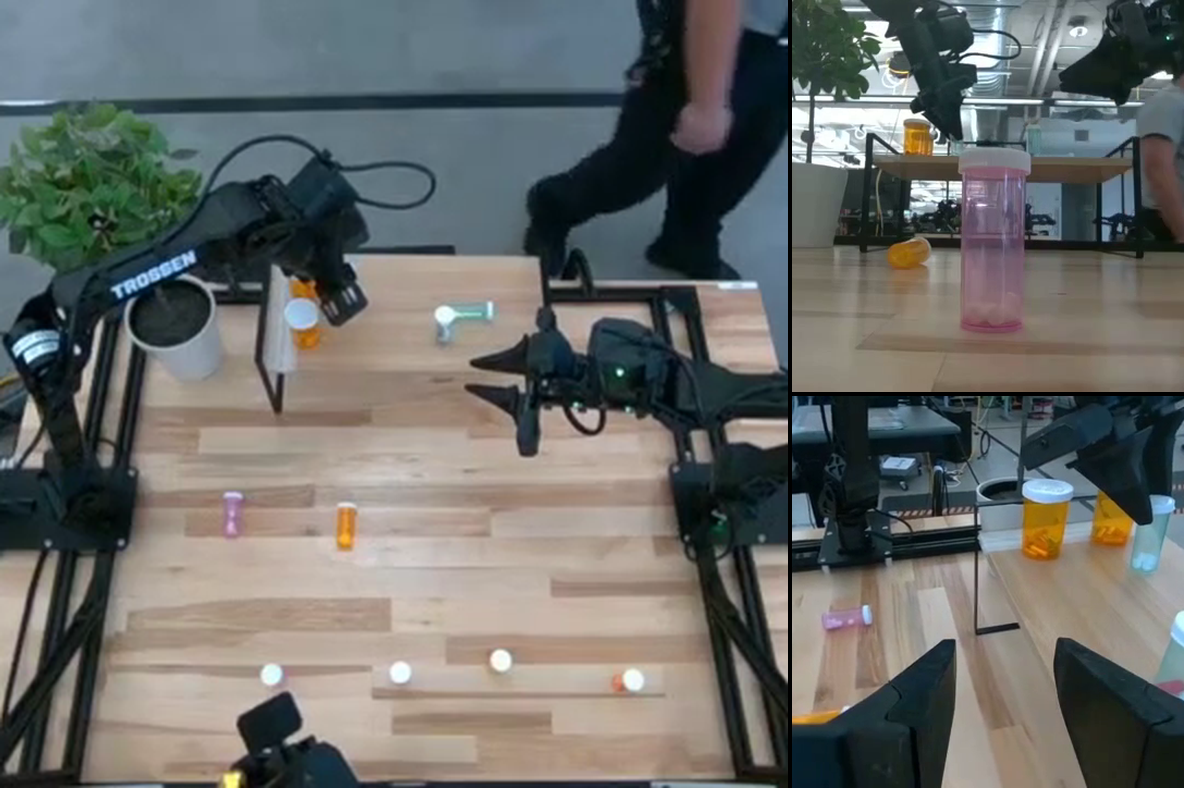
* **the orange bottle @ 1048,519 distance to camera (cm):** 32.1
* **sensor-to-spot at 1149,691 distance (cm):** 7.2
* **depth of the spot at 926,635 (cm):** 47.0
